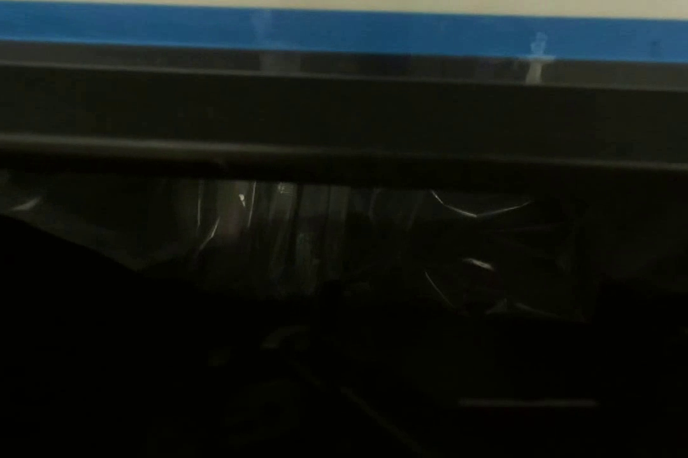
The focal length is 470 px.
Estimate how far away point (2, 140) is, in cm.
10.5
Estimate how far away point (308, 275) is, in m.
0.50
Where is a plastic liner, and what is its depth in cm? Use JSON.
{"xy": [261, 239], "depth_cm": 46.4}
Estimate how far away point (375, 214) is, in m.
0.50
